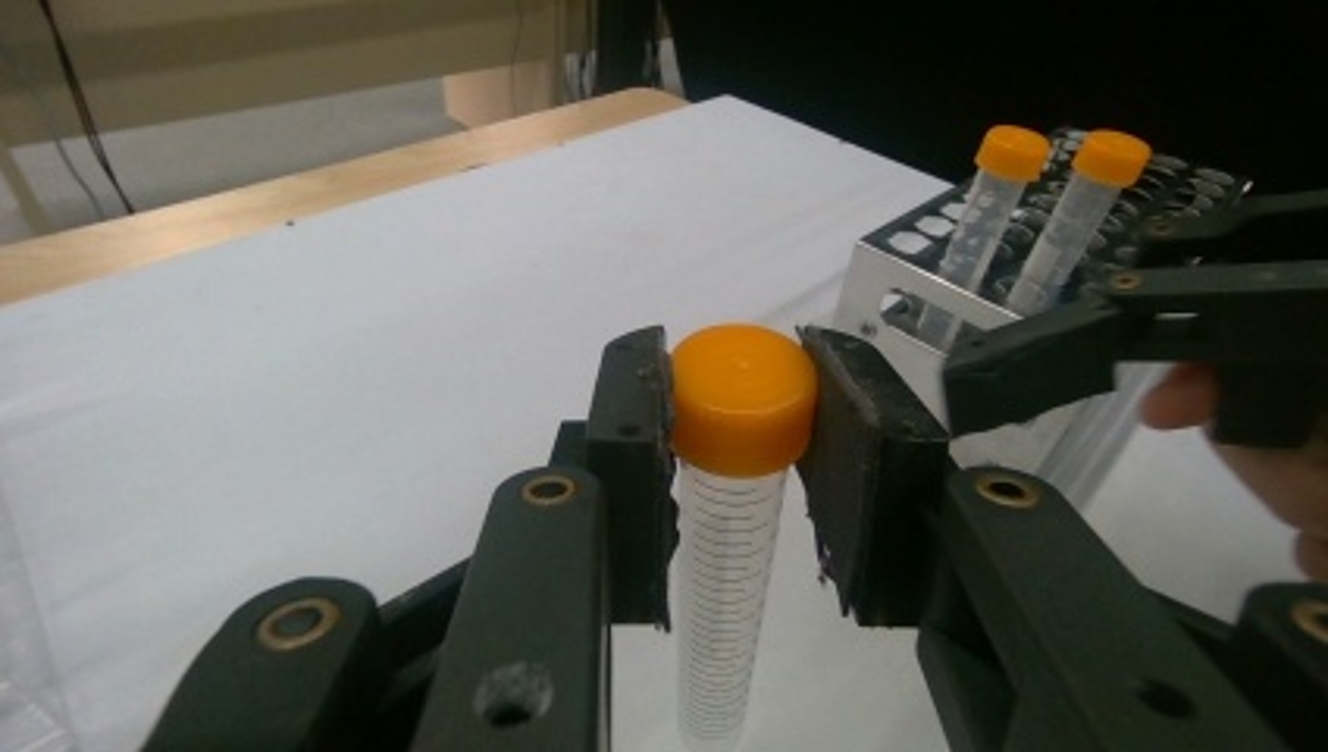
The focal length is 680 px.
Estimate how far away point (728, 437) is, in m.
0.086
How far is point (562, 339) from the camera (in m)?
0.329
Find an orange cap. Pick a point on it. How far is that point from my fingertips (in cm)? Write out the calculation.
Where the fingertips would meet: pixel (723, 388), depth ~ 11.2 cm
Orange cap: pixel (743, 396), depth ~ 8.6 cm
Forward = object depth - fingertip depth = 8.6 - 11.2 = -2.6 cm
Right of the fingertips ~ 0.0 cm
Down from the fingertips ~ 0.1 cm
Distance = sqrt(forward**2 + right**2 + down**2) = sqrt((-2.6)**2 + 0.0**2 + 0.1**2) = 2.6 cm
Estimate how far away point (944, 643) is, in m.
0.074
